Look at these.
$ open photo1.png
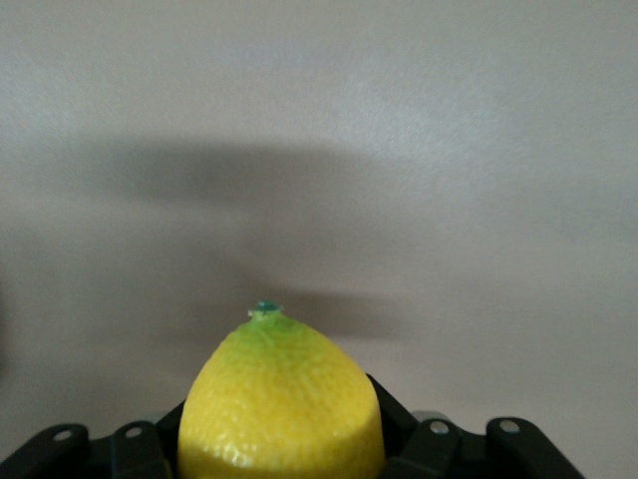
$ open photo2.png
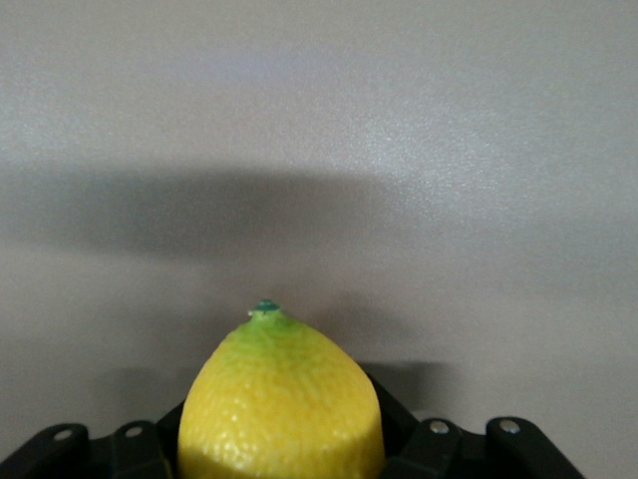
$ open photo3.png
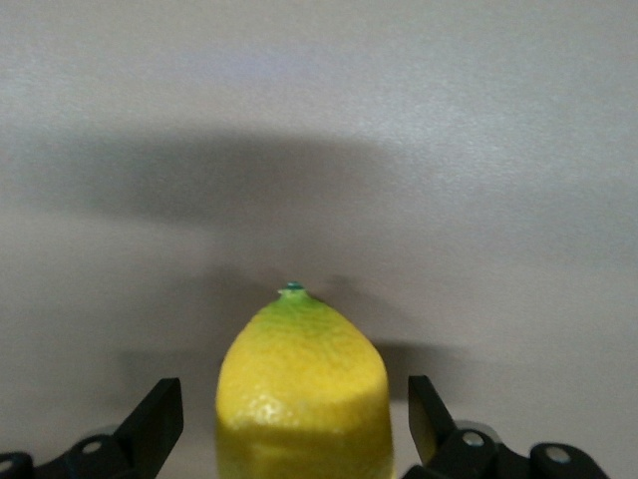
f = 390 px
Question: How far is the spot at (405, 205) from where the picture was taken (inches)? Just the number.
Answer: 5.7

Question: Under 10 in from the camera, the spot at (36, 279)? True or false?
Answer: true

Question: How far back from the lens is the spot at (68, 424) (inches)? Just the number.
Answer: 6.7

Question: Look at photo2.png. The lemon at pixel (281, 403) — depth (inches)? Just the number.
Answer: 3.8

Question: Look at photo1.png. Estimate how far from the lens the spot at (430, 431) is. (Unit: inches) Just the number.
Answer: 4.2

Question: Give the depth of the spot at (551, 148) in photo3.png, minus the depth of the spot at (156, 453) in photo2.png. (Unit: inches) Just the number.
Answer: 1.9

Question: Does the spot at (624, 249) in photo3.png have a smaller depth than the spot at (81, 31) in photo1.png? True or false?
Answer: true

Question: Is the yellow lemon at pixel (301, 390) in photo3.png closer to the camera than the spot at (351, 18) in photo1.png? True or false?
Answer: true

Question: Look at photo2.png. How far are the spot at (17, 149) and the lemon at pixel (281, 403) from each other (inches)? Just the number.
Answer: 5.2

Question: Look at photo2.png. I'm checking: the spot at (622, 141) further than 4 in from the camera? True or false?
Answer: true

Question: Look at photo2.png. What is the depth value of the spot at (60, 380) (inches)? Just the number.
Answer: 6.0

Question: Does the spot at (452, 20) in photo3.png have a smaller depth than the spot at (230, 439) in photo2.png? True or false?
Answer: false

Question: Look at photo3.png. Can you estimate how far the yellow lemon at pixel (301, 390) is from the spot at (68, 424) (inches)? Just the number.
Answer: 5.0

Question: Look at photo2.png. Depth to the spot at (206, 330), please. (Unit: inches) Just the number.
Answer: 5.8

